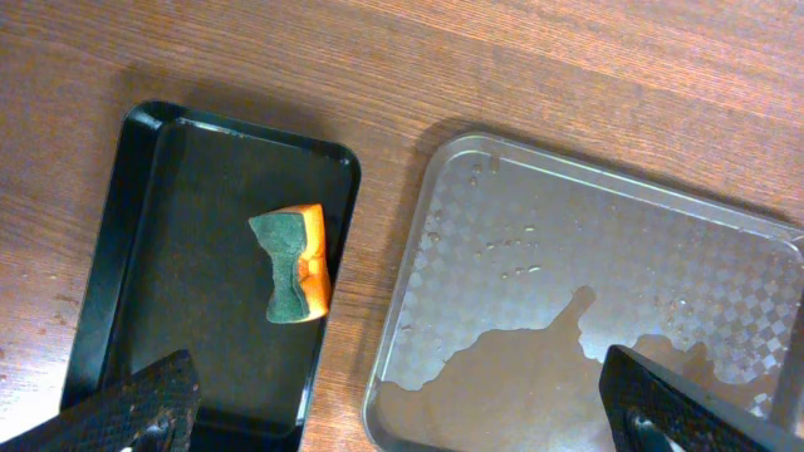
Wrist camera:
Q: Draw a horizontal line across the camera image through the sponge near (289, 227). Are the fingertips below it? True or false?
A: true
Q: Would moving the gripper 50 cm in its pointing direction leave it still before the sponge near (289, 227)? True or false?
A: false
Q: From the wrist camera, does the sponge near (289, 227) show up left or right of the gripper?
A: left
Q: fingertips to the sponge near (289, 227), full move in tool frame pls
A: left 8.9 cm, then down 7.0 cm, then forward 21.8 cm
